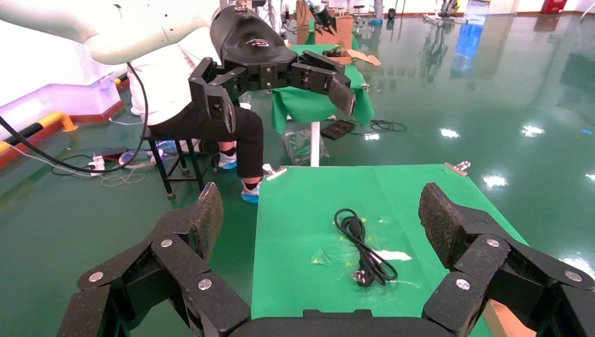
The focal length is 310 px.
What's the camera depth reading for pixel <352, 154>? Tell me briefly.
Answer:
About 8.1 ft from the camera.
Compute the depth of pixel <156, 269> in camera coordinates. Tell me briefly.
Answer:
Close to 0.3 ft.
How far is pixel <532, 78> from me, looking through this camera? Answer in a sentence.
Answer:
I'd say 12.4 ft.
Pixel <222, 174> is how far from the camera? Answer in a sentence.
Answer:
That's 7.6 ft.
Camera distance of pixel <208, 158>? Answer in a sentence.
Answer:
That's 7.5 ft.
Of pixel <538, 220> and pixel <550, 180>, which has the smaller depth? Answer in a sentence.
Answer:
It looks like pixel <538, 220> is nearer.
